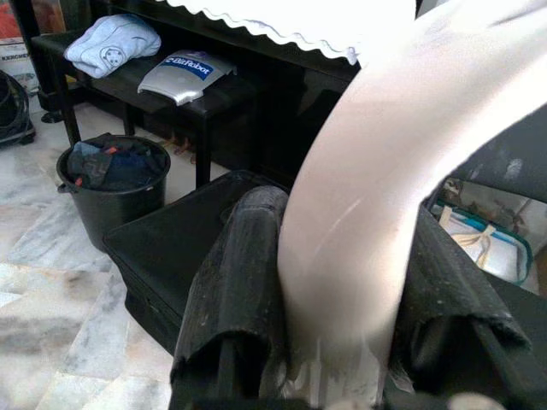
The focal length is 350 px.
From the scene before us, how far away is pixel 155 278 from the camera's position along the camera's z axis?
71.8 centimetres

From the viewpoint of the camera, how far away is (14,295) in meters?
0.906

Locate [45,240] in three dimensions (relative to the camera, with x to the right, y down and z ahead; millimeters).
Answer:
(-701, 120, 1052)

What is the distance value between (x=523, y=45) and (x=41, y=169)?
155.1 cm

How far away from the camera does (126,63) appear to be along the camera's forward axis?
38.60 inches

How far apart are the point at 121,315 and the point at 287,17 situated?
2.708ft

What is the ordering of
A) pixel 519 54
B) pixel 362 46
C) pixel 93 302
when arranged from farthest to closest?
1. pixel 93 302
2. pixel 362 46
3. pixel 519 54

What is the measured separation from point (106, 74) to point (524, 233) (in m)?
1.299

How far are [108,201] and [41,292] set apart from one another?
0.321 meters

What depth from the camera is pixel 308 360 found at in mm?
62

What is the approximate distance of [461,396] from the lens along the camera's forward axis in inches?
2.40

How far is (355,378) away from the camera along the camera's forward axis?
6.2cm

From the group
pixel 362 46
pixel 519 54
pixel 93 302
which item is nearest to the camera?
pixel 519 54

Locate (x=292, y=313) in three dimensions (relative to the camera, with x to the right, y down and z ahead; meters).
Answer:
(0.003, 0.020, 0.061)

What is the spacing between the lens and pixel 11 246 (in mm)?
1019

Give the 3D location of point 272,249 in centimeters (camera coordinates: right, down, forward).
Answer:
(-0.1, 0.9, 6.1)

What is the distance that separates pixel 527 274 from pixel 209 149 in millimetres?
940

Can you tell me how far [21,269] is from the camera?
0.967m

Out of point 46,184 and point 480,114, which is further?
point 46,184

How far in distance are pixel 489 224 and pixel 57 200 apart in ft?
4.609

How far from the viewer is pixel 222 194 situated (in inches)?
37.80

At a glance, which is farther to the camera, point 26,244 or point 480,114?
point 26,244

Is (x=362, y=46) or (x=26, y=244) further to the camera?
(x=26, y=244)
